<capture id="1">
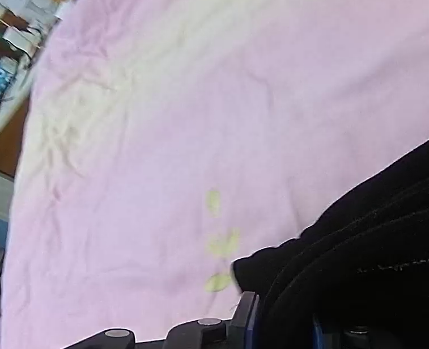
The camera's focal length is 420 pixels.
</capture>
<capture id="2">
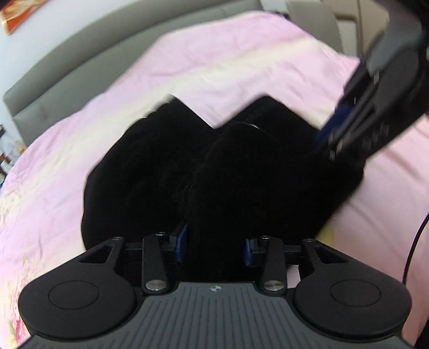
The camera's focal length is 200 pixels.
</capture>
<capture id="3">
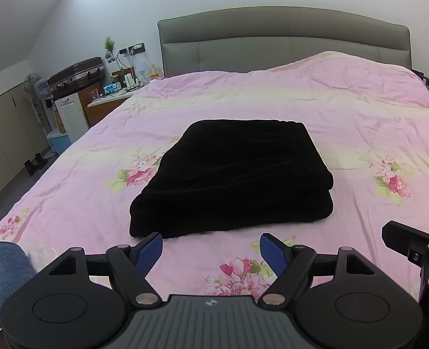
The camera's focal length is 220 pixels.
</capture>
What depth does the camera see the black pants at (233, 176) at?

Approximately 30.7 cm.

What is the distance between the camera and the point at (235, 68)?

The point at (235, 68) sits about 129.0 cm away.

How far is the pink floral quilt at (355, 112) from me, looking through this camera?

That's 62.3 cm.

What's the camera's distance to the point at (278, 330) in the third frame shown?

Around 4.5 cm.

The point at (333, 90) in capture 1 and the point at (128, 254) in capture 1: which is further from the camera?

It would be the point at (128, 254) in capture 1.

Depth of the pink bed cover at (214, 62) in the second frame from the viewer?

Somewhere near 63.5 cm.

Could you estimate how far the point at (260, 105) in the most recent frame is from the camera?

About 74.6 cm from the camera.

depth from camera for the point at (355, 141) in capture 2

11.3 cm, roughly.

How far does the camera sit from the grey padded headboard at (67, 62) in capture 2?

About 78.7 cm from the camera.

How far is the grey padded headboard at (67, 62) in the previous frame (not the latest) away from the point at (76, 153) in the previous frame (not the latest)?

~84.3 cm

